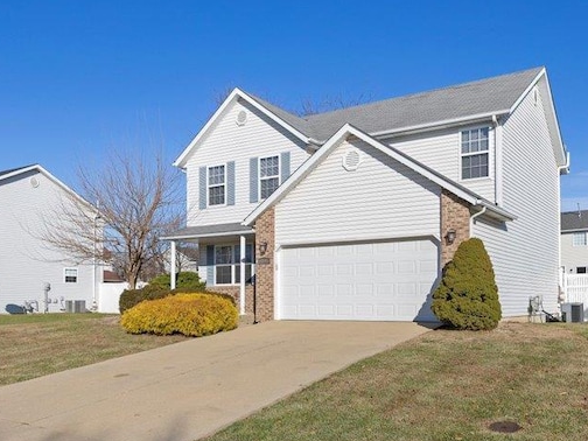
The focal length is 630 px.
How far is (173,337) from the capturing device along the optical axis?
15.1m

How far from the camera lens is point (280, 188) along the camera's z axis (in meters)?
17.7

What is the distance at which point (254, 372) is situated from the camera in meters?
10.3

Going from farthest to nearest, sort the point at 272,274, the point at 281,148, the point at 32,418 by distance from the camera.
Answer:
the point at 281,148 > the point at 272,274 > the point at 32,418

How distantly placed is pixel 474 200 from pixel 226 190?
10.3 m

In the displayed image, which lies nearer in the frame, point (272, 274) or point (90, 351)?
point (90, 351)

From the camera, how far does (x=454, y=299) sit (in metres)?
13.6

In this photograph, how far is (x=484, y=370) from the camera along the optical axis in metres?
9.23

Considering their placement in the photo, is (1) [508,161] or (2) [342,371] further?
(1) [508,161]

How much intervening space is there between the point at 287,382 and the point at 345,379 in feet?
2.98

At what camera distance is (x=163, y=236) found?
75.1ft

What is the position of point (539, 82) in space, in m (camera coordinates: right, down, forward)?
(8.03, -4.52, 20.34)

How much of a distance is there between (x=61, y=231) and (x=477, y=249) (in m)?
21.3

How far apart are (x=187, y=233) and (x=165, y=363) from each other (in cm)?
1050

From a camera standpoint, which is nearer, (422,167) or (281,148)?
(422,167)

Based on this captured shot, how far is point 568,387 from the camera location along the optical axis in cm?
797

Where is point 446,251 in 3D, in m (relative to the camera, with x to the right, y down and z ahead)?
(3.63, 0.74, 14.81)

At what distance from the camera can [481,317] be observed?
13.4m

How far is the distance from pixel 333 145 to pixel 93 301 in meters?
21.0

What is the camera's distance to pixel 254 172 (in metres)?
21.7

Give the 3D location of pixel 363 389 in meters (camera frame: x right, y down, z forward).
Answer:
(0.95, 2.31, 8.52)

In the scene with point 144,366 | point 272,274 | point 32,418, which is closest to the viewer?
point 32,418

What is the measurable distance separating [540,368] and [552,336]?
3.51m
